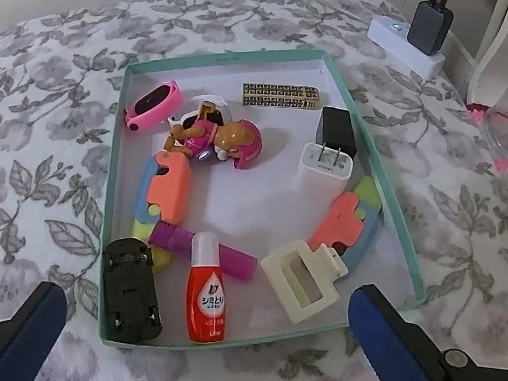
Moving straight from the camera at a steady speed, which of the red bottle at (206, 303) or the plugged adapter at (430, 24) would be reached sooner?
The red bottle.

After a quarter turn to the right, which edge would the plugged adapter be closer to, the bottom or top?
Bottom.

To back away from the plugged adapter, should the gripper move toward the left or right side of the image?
Left.

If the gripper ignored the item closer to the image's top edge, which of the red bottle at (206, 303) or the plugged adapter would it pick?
The red bottle.

